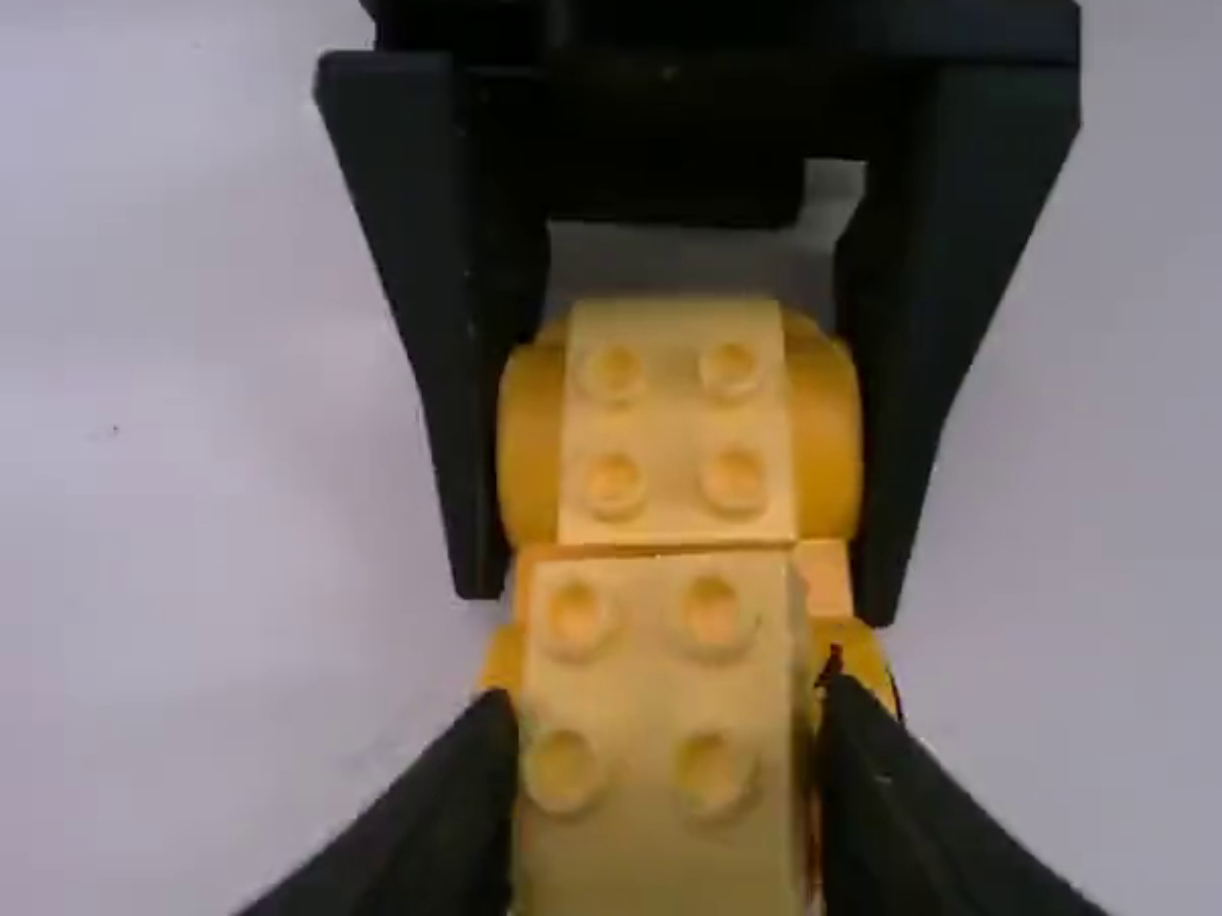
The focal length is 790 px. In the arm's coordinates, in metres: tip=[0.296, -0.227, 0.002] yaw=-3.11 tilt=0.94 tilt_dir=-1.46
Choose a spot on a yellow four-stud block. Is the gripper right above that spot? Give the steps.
Yellow four-stud block: pixel (659, 722)
Where the gripper would land: (670, 724)
Gap right in the picture: about 0.000 m
Gap up in the picture: about -0.001 m
Picture right, in the arm's axes = (cos(yaw), sin(yaw)) = (cos(-3.11), sin(-3.11)) = (-1.000, -0.032)
Picture up, in the arm's axes = (-sin(yaw), cos(yaw)) = (0.032, -1.000)
Move = gap right * picture right + gap up * picture up = 0.000 * (-1.000, -0.032) + (-0.001) * (0.032, -1.000) = (0.000, 0.001) m
New position = tip + move = (0.296, -0.227) + (0.000, 0.001) = (0.296, -0.226) m
Distance to move = sqrt(0.000^2 + 0.001^2) = 0.001 m
Lined up (within 0.02 m)? 0.001 < 0.02, so yes
